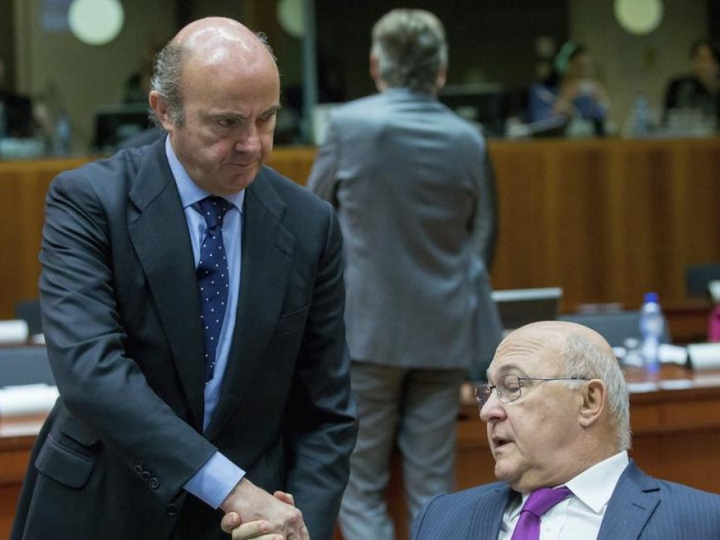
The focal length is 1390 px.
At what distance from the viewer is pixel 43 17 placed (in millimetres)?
11303

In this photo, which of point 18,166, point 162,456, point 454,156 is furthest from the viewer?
point 18,166

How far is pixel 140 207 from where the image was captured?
229 cm

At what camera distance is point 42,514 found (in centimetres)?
230

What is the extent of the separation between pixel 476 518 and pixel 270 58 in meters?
0.89

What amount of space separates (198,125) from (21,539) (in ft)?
2.58

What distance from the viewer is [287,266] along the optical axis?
7.76 feet

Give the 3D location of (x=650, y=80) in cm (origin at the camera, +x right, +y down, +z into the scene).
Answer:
(263, -172, 1264)

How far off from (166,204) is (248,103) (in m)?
0.26

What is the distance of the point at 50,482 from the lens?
2.30 meters

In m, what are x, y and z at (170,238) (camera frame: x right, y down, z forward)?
(-0.31, -0.05, 2.28)

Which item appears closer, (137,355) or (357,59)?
(137,355)

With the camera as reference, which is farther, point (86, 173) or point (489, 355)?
point (489, 355)

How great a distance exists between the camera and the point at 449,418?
432 cm

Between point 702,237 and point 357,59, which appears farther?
point 357,59

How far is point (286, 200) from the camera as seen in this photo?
244 cm

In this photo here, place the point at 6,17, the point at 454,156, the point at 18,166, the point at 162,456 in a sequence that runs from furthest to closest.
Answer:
the point at 6,17 → the point at 18,166 → the point at 454,156 → the point at 162,456

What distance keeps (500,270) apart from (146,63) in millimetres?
2770

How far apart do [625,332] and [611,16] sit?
305 inches

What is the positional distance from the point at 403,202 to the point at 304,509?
2.02 m

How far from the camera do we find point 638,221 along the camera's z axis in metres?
8.09

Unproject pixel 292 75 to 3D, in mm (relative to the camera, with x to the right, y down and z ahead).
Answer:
(-452, -1301, 9320)

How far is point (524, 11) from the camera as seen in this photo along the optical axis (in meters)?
12.9
